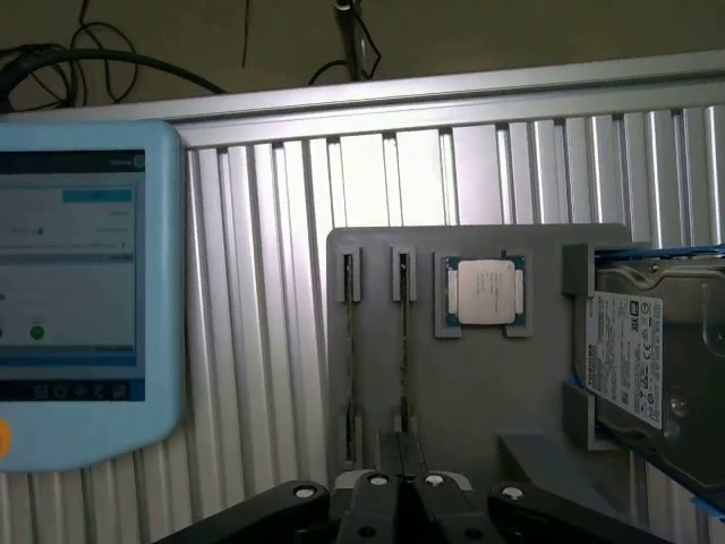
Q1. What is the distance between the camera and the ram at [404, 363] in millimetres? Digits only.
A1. 305

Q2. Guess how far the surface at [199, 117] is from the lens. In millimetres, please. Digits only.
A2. 321

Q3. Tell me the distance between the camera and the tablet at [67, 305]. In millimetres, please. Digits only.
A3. 292

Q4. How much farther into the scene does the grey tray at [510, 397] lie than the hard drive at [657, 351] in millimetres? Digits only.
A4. 98

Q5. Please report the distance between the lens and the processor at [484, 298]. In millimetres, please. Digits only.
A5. 293

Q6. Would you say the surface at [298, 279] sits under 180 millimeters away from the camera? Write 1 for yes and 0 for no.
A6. 0

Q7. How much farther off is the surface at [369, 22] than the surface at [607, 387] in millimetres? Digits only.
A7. 939

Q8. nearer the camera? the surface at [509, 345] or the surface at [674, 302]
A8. surface at [674, 302]

